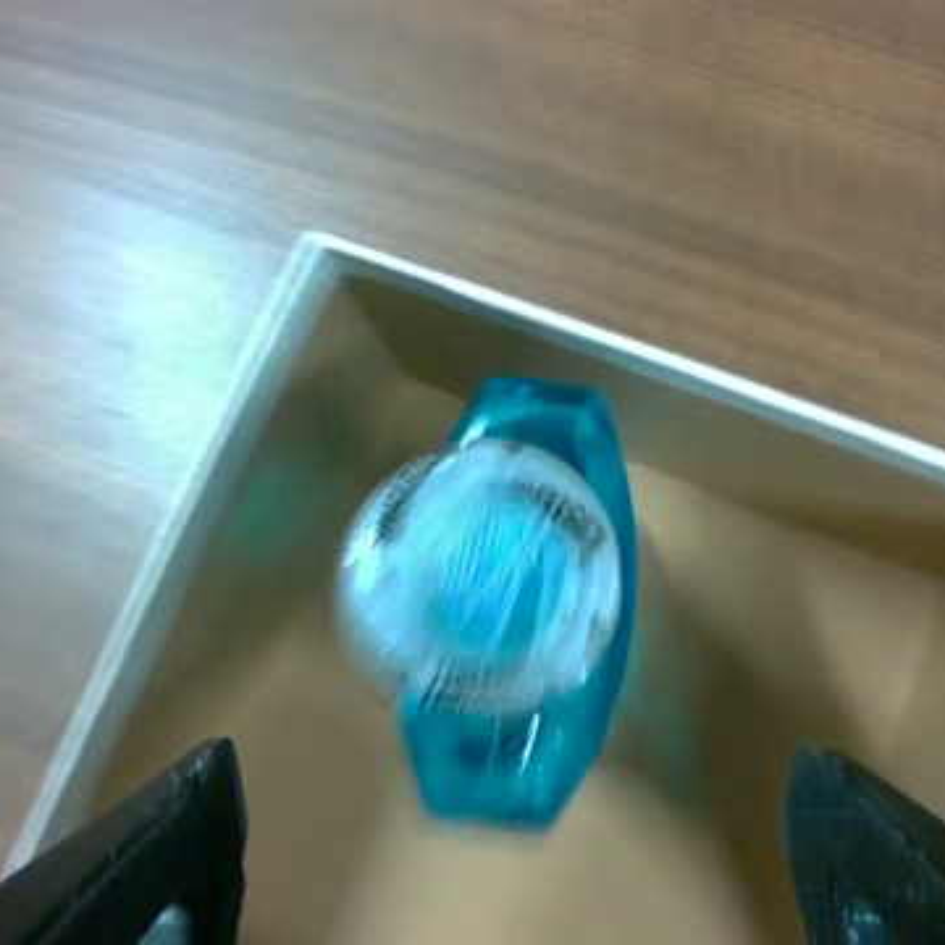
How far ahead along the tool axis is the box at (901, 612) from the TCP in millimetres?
148 mm
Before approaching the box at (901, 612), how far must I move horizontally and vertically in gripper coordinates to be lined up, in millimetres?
right 112 mm, then down 77 mm
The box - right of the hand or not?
yes
